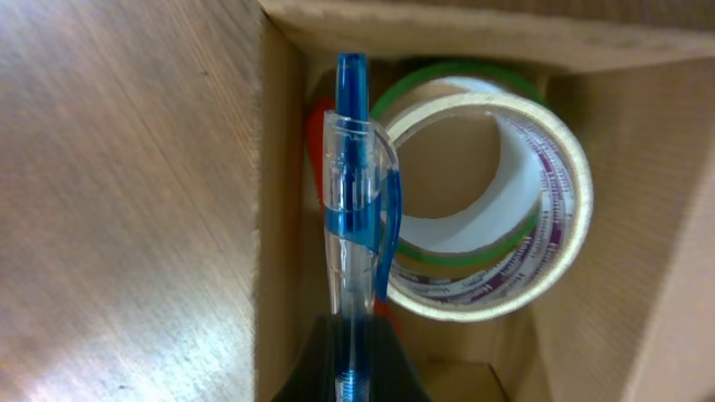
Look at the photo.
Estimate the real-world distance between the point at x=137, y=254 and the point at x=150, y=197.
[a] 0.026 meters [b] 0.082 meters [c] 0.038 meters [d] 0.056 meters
[c] 0.038 meters
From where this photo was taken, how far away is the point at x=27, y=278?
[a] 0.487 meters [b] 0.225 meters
[b] 0.225 meters
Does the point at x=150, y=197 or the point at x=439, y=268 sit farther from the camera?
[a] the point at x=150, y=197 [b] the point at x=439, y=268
[a] the point at x=150, y=197
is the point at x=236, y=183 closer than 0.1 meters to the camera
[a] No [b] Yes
[a] No
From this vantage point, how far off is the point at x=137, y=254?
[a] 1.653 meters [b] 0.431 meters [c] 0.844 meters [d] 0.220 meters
[d] 0.220 meters
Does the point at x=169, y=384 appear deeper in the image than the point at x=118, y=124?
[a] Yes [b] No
[a] Yes
